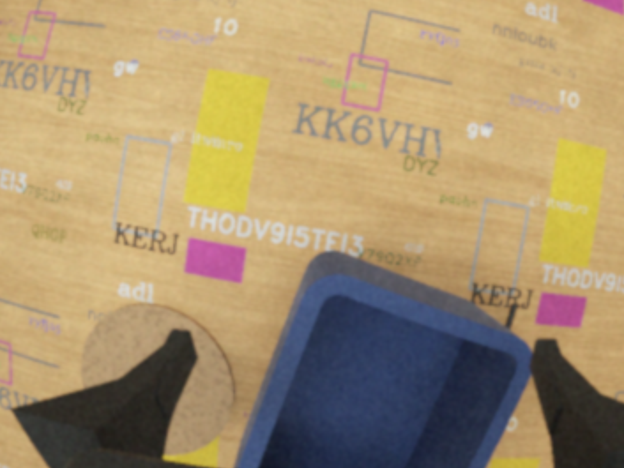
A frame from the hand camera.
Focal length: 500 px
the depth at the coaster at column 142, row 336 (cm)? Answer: 25.7
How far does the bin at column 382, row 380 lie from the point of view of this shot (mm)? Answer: 258
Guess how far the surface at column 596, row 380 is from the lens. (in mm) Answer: 261
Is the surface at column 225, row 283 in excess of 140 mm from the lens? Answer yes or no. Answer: yes
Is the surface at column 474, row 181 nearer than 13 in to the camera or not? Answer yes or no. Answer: yes
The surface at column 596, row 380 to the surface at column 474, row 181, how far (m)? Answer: 0.147
